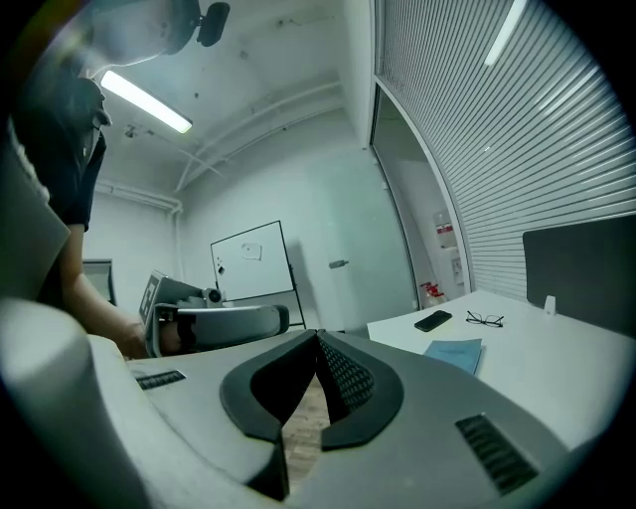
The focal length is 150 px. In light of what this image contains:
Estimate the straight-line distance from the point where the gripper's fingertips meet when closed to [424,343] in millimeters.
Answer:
482

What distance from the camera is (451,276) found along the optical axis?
4.715 ft

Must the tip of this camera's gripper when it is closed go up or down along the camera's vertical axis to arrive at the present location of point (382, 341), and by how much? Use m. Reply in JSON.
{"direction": "down", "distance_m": 0.261}

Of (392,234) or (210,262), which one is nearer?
(392,234)

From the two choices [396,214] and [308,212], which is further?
[308,212]

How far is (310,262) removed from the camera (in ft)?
6.642

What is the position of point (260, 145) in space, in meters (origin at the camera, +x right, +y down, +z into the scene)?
(-1.014, -1.879, 2.224)

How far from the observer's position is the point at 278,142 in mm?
2160

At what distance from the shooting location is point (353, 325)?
1.656 meters

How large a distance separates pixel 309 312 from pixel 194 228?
105.22 inches

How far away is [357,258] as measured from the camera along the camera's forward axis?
165.5cm

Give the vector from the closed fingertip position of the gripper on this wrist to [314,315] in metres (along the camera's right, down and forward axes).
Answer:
(-0.050, 0.824, 1.890)

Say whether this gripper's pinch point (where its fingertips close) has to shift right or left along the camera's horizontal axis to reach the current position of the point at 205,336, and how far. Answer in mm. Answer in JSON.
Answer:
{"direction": "left", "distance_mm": 84}

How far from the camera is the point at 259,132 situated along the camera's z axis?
1.885 m

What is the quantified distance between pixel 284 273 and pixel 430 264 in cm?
186.5

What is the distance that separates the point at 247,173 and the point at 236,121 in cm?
87.9

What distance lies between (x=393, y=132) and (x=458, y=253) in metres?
1.945

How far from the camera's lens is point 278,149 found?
215.5 cm

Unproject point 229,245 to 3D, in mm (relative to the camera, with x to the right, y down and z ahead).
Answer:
(-1247, -104, 1915)

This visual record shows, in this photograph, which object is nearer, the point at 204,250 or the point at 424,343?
the point at 424,343

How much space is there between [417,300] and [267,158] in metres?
2.961

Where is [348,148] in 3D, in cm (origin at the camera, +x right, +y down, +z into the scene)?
(43.8, -153.6, 194.5)

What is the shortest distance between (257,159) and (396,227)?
2.390 meters

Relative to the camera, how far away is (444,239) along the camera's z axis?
4.998 feet

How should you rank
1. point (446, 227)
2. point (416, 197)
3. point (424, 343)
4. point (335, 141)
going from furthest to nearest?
point (335, 141)
point (416, 197)
point (446, 227)
point (424, 343)

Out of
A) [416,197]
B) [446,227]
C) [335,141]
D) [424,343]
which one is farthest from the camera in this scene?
[335,141]

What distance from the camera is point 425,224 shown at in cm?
169.5
